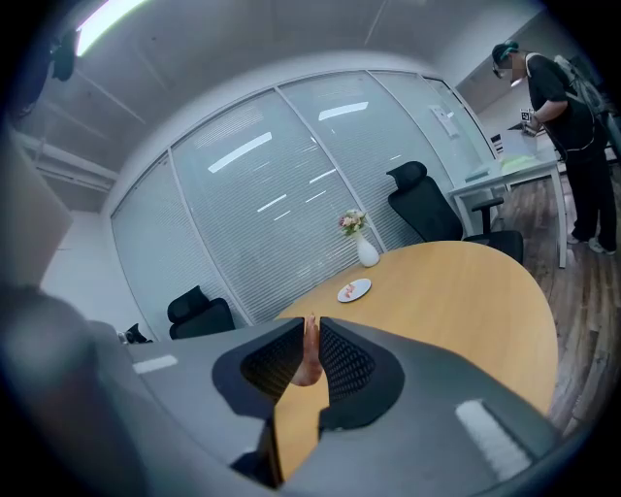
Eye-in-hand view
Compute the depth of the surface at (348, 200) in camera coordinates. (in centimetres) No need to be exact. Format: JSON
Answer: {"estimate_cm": 99}
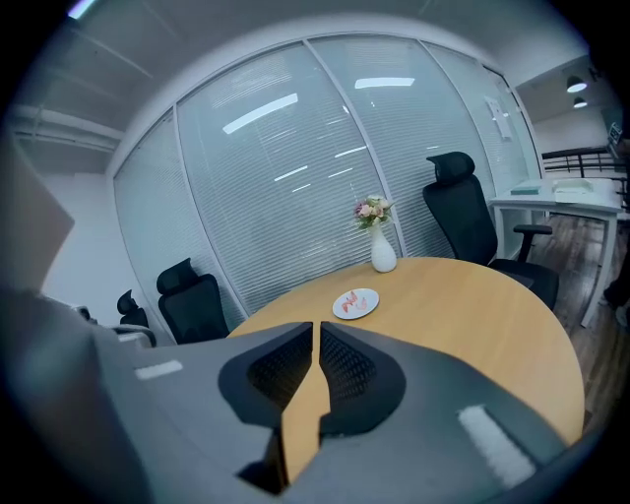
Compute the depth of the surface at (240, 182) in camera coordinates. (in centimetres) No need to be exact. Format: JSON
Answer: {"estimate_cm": 77}
